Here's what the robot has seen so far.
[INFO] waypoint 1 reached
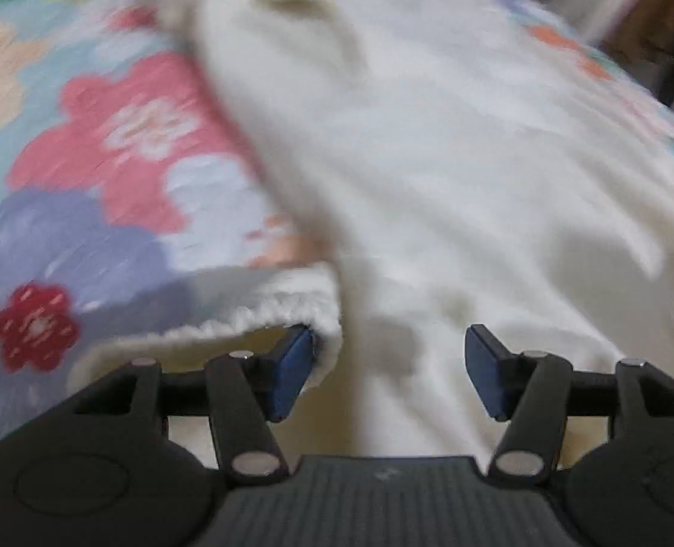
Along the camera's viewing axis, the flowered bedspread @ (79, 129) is 8.9 inches out.
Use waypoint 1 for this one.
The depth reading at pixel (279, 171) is 9.7 inches.
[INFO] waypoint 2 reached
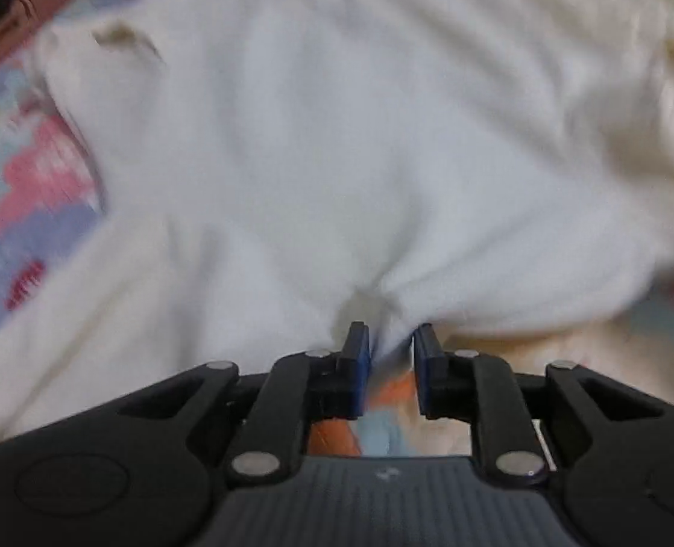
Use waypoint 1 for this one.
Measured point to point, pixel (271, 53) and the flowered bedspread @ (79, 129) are 5.6 inches apart.
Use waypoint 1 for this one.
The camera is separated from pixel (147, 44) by 11.3 inches.
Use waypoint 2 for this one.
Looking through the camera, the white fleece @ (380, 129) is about 11.8 inches away.
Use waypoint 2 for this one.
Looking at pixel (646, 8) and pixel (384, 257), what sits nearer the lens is pixel (384, 257).
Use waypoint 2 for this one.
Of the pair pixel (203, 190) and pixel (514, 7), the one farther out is pixel (514, 7).
